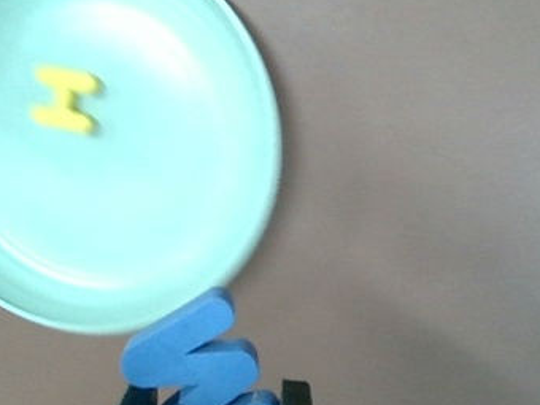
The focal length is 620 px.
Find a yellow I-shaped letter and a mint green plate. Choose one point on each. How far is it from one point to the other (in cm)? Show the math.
Yellow I-shaped letter: at (62, 115), depth: about 31.3 cm
Mint green plate: at (89, 202), depth: about 32.8 cm
Offset across the image: about 4.6 cm
Depth offset = 32.8 - 31.3 = 1.5 cm
Straight-line distance = sqrt(offset across the image^2 + depth offset^2) = sqrt(4.6^2 + 1.5^2) = 4.8 cm
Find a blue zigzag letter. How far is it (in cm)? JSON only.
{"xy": [175, 353], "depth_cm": 14.5}
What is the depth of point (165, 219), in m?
0.324
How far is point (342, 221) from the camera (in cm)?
31.8
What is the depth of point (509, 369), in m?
0.323
